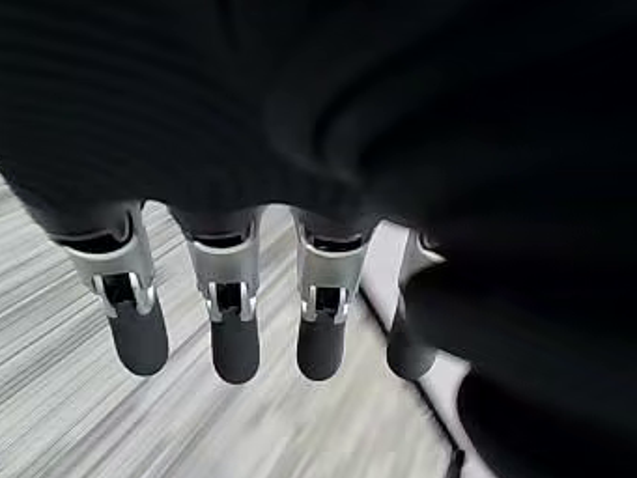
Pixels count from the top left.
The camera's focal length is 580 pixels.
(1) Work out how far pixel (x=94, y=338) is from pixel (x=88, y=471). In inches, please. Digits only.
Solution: 6.2
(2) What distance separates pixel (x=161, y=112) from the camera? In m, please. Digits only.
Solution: 0.074
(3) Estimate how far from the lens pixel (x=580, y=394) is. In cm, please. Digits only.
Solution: 5.8
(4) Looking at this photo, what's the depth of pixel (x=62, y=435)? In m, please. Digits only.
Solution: 0.638
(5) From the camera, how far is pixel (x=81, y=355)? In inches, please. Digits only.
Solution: 27.1
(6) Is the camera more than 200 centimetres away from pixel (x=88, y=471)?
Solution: No.
